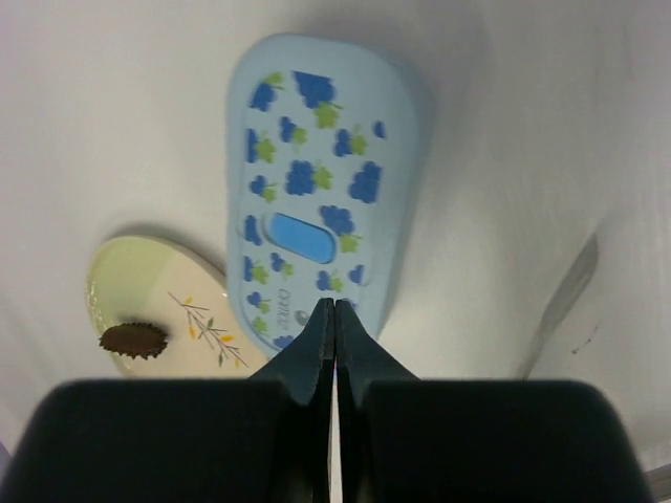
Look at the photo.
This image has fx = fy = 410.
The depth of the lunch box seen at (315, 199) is 203mm.
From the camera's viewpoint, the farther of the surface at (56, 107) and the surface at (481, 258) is the surface at (56, 107).
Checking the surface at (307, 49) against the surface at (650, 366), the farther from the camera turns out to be the surface at (650, 366).
